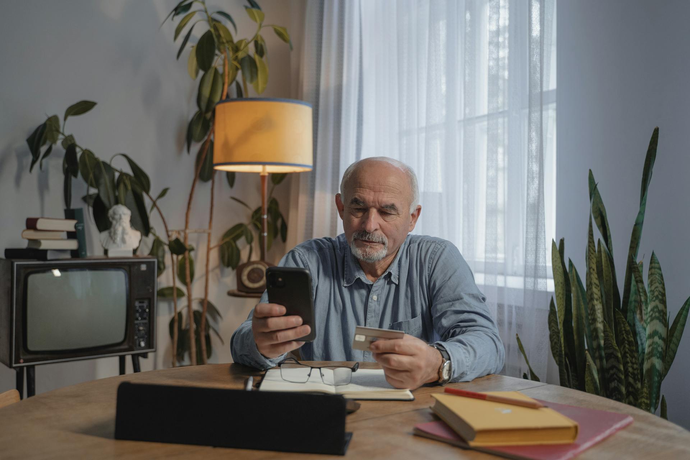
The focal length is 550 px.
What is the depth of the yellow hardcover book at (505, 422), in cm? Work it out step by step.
Endpoints: (442, 420), (575, 421)
Real size ~ 19.3 cm
Apparent size = sqrt((575 - 442)**2 + (421 - 420)**2) = 133 px
Distance = focal length * real size / apparent size = 550 * 19.3 / 133 = 79.8 cm
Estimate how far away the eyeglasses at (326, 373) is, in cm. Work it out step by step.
Endpoints: (279, 364), (357, 370)
Real size ~ 16.6 cm
Apparent size = sqrt((357 - 279)**2 + (370 - 364)**2) = 78 px
Distance = focal length * real size / apparent size = 550 * 16.6 / 78 = 117.1 cm
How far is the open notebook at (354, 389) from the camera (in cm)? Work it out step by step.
Endpoints: (258, 386), (410, 391)
Real size ~ 29.4 cm
Apparent size = sqrt((410 - 258)**2 + (391 - 386)**2) = 152 px
Distance = focal length * real size / apparent size = 550 * 29.4 / 152 = 106.4 cm
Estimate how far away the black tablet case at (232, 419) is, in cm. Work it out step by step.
Endpoints: (115, 417), (351, 434)
Real size ~ 34.7 cm
Apparent size = sqrt((351 - 115)**2 + (434 - 417)**2) = 237 px
Distance = focal length * real size / apparent size = 550 * 34.7 / 237 = 80.5 cm
